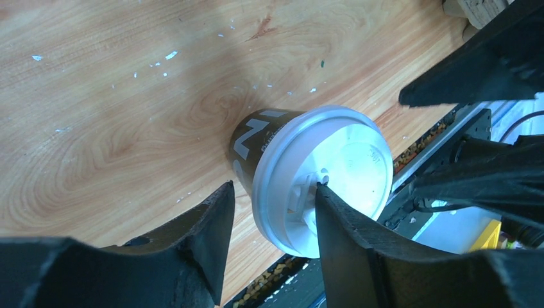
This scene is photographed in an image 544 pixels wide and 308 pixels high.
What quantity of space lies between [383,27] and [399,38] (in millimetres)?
31

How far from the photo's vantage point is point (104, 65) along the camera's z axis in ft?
0.542

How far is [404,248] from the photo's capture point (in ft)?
0.226

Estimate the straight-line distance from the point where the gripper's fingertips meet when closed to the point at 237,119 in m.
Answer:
0.090

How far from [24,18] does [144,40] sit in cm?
5.6

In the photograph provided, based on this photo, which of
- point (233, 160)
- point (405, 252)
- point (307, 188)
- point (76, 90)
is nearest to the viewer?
point (405, 252)

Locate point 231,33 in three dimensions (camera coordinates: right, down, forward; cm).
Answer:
(-3.3, -9.0, 20.2)

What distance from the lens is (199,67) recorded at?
0.195 m

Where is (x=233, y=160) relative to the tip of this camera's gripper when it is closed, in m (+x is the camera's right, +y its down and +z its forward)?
(-0.032, -0.014, 0.061)

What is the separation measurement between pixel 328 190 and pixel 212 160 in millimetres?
116

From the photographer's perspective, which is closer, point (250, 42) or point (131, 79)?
point (131, 79)

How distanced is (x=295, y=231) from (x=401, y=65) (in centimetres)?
26.3

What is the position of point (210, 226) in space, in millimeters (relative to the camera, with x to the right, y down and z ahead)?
(-22, 23, 91)

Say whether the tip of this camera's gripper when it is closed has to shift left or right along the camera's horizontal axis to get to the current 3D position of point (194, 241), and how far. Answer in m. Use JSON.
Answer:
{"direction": "left", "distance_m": 0.021}

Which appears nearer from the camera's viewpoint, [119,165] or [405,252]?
[405,252]

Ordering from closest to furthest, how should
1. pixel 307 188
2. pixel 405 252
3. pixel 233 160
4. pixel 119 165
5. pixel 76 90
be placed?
pixel 405 252 → pixel 307 188 → pixel 76 90 → pixel 119 165 → pixel 233 160

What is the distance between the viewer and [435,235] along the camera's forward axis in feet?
1.536

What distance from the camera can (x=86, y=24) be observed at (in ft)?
0.511

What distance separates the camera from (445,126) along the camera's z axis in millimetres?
413

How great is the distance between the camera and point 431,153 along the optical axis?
396 millimetres

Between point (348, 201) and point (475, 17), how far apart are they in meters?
0.275

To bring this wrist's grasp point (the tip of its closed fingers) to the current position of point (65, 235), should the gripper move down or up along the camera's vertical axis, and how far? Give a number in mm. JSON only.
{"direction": "down", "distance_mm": 33}

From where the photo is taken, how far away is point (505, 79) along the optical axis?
0.460 feet

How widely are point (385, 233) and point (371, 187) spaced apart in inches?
3.19

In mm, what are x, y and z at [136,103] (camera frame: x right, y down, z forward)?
(-91, -35, 179)

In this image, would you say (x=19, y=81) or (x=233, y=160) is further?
(x=233, y=160)

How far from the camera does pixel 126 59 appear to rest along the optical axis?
0.559 ft
